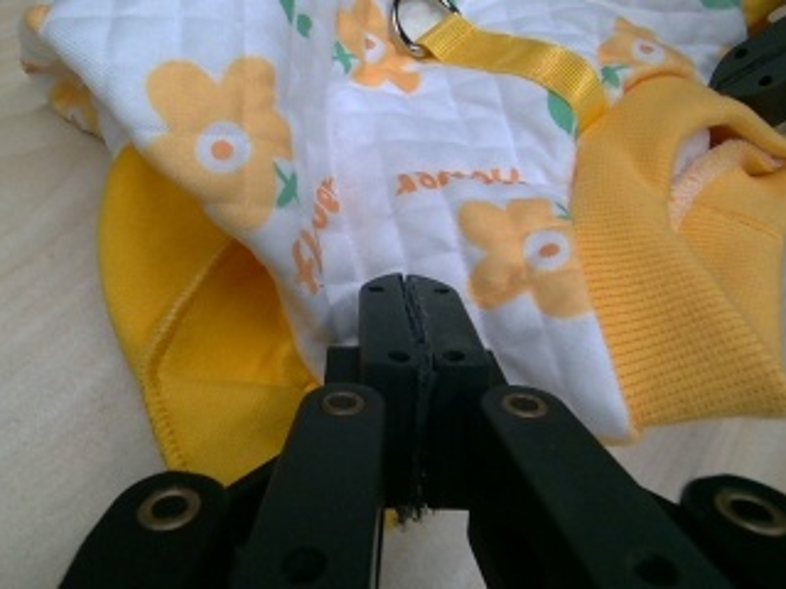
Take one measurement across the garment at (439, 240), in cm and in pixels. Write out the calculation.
Physical span ≈ 14.3 cm
Opposite edges: (101, 240), (782, 240)
Span in pixels = 782 - 101 = 681 px
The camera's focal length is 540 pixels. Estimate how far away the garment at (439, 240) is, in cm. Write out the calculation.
Depth = focal length * physical span / span in pixels = 540 * 14.3 / 681 = 11.3 cm
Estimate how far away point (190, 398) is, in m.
0.09
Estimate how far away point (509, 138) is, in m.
0.12
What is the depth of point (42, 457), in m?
0.10
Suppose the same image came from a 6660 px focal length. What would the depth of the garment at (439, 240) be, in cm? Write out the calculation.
Depth = focal length * physical span / span in pixels = 6660 * 14.3 / 681 = 139.9 cm
